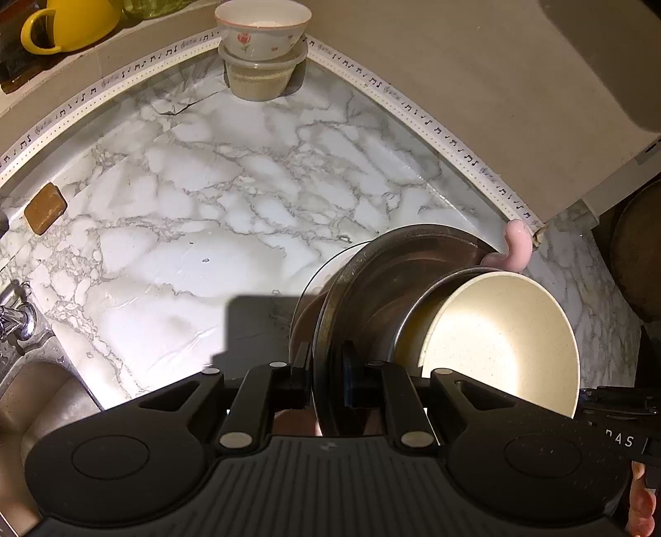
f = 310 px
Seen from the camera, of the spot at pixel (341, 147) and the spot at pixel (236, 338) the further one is the spot at pixel (341, 147).
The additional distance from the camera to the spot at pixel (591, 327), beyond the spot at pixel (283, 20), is 13 cm.
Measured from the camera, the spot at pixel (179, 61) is 29 cm away.
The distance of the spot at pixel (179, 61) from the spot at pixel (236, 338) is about 34 cm.
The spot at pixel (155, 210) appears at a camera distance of 27 cm.
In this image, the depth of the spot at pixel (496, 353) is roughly 16 cm.
